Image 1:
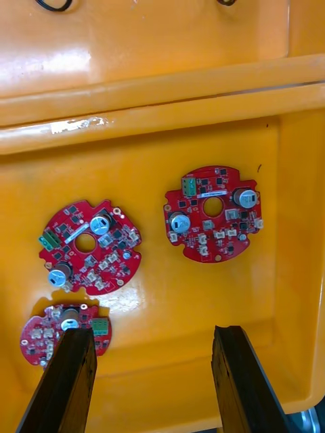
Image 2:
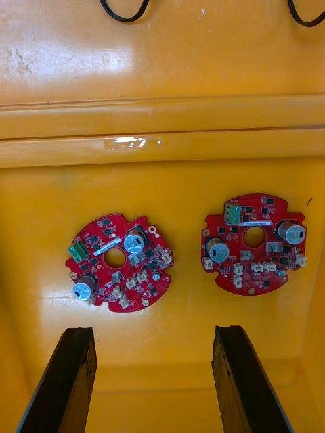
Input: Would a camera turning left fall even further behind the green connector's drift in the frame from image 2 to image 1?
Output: Yes.
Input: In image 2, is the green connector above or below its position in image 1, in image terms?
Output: Below.
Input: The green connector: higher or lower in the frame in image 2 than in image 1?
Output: Lower.
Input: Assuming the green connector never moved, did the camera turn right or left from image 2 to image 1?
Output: Left.
